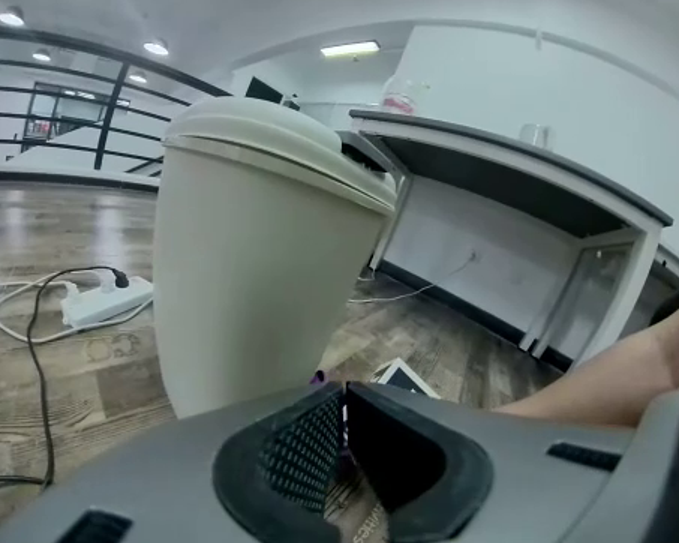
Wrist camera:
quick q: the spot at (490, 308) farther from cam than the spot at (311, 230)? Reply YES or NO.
YES
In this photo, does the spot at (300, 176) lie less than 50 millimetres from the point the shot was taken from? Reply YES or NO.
NO
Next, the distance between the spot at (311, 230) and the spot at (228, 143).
Roughly 77 millimetres in a straight line.
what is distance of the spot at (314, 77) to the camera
It's 3722 millimetres away.
